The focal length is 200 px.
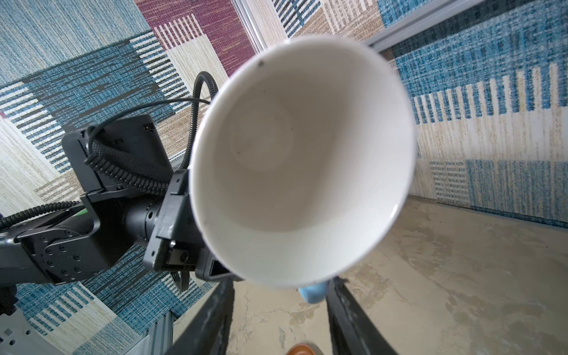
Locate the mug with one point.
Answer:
[301,160]

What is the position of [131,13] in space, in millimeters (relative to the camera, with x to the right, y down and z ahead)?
(-419, -424, 559)

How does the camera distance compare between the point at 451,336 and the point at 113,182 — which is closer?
the point at 113,182

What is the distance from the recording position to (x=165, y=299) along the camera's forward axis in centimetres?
67.4

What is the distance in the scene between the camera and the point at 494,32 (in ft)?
0.956

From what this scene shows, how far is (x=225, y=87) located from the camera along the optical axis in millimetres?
54

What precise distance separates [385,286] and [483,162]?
0.974ft

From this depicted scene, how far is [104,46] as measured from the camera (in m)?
0.540

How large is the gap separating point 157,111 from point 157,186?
0.546 m

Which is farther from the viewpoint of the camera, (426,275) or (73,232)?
(426,275)

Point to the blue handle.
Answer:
(314,292)

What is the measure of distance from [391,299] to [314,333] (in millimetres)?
158

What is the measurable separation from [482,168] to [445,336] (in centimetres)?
30.2

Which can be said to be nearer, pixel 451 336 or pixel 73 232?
pixel 73 232

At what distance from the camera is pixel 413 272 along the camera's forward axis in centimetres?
38.6

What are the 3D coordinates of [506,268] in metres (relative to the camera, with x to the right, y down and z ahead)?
(0.363, 0.140, 0.321)

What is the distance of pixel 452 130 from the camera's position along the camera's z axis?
0.404 metres

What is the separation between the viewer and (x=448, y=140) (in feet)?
1.376

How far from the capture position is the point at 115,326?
0.616m
